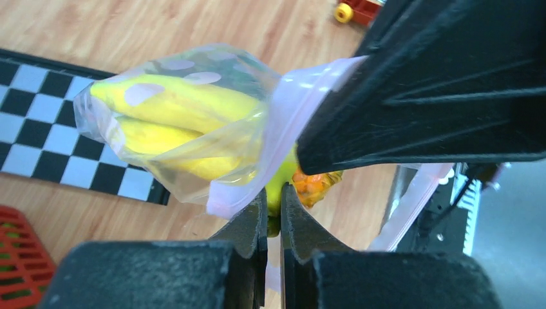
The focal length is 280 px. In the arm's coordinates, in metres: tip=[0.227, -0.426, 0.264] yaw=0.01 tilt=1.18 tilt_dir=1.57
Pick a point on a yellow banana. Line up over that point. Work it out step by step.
Yellow banana: at (158, 99)
Where the gripper would land: (275, 189)
Offset right in the picture ~ -0.072 m
Offset up in the picture ~ 0.056 m
Picture right, in the arm's axes = (cos(yaw), sin(yaw)) = (cos(0.01), sin(0.01)) = (1.000, 0.010)
Picture up, in the arm's axes = (-sin(yaw), cos(yaw)) = (-0.010, 1.000)
Move = offset right * picture right + offset up * picture up = -0.072 * (1.000, 0.010) + 0.056 * (-0.010, 1.000) = (-0.073, 0.055) m
New position = tip + move = (0.227, -0.426) + (-0.073, 0.055) = (0.154, -0.371) m
Distance to move = sqrt((-0.073)**2 + 0.055**2) = 0.091 m
Lined up before moving (within 0.02 m)? 0.091 >= 0.02, so no
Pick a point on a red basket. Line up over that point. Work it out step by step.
Red basket: at (27, 265)
Where the gripper would land: (275, 189)
Offset right in the picture ~ -0.263 m
Offset up in the picture ~ -0.056 m
Picture right, in the arm's axes = (cos(yaw), sin(yaw)) = (cos(0.01), sin(0.01)) = (1.000, 0.010)
Picture up, in the arm's axes = (-sin(yaw), cos(yaw)) = (-0.010, 1.000)
Move = offset right * picture right + offset up * picture up = -0.263 * (1.000, 0.010) + (-0.056) * (-0.010, 1.000) = (-0.262, -0.059) m
New position = tip + move = (0.227, -0.426) + (-0.262, -0.059) = (-0.035, -0.485) m
Distance to move = sqrt((-0.262)**2 + (-0.059)**2) = 0.269 m
Lined up before moving (within 0.02 m)? 0.269 >= 0.02, so no
